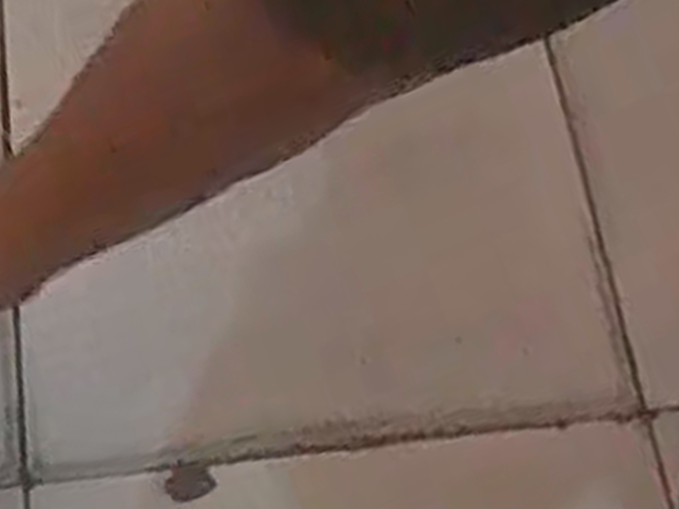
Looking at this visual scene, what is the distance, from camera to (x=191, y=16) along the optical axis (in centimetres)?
49.0

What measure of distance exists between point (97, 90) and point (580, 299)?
1.461 ft

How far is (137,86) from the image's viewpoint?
19.99 inches

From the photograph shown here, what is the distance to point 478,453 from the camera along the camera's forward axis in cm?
82.7

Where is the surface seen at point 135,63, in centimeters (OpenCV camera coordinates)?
(-8.2, -7.7, 50.4)

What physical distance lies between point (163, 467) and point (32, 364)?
108 millimetres

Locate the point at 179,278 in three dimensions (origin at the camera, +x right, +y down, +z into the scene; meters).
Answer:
(-0.107, 0.016, 0.841)

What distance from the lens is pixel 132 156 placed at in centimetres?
51.8

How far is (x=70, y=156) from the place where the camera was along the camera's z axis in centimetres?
52.5

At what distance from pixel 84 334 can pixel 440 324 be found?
23.6cm

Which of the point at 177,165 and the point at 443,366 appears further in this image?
the point at 443,366

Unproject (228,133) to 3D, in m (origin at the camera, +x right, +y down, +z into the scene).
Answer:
(-0.045, -0.048, 0.508)

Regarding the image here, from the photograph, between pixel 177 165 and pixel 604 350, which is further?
pixel 604 350

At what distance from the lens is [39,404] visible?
31.91 inches

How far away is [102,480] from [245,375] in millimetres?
116

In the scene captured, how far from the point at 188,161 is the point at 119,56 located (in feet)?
0.167

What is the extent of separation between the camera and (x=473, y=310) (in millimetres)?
865

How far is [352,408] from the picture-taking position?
0.842m

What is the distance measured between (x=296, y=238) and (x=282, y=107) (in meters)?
0.365

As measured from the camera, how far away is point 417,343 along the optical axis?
0.858 m
